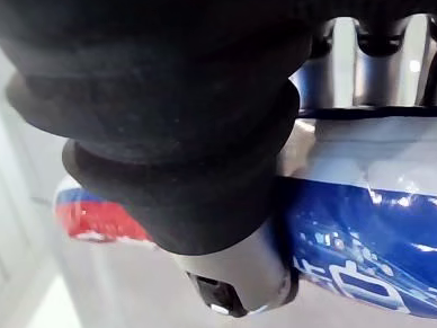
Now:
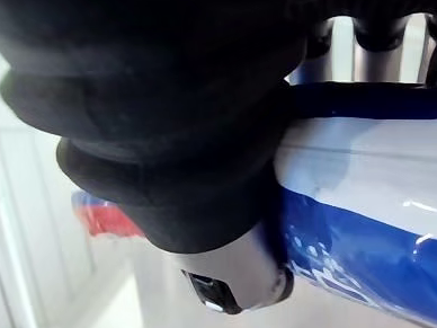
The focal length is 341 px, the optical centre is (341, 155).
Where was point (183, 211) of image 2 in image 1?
on the gripper
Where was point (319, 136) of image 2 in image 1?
moved
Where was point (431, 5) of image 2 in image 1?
on the gripper
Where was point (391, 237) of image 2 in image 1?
moved
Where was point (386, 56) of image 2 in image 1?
on the gripper
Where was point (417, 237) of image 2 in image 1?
moved
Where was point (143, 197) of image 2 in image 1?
on the gripper
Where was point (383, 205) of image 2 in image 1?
moved
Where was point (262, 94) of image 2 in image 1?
on the gripper
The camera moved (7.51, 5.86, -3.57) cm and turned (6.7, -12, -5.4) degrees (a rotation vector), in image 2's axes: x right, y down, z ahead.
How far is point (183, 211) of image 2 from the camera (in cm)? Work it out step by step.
Same point in image 1: it moves with the camera, so can't triangulate
Depth by eye ~ 6.5 cm
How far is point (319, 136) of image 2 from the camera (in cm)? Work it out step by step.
Same point in image 1: it moved, so can't triangulate
Depth by eye ~ 7.0 cm
